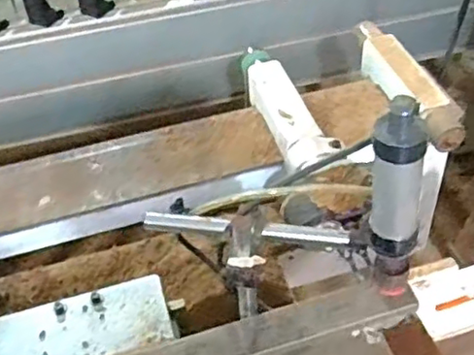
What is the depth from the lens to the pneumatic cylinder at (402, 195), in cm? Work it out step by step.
Edges: (402, 94), (395, 275)
Real size parallel to the image plane ≈ 17.7 cm
Size in pixels = √((402 - 395)² + (275 - 94)²) = 181 px
Focal length ≈ 640 px
Distance from the camera = focal length × real size / size in pixels = 640 × 17.7 / 181 = 62.6 cm
